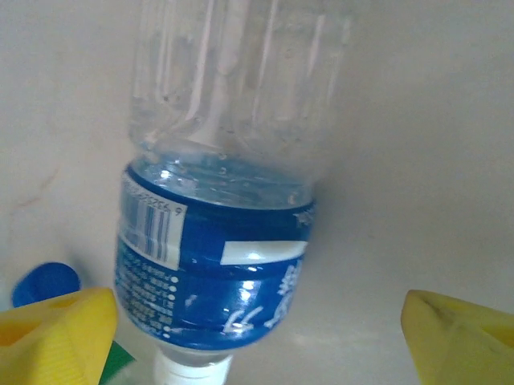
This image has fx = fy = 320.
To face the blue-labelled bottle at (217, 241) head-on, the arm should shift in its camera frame up.
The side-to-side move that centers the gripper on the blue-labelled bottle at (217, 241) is 11 mm left.
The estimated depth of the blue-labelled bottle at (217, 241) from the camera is 82 mm.
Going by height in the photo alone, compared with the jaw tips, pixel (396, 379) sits lower.
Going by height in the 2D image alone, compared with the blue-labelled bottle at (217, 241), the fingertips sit lower.
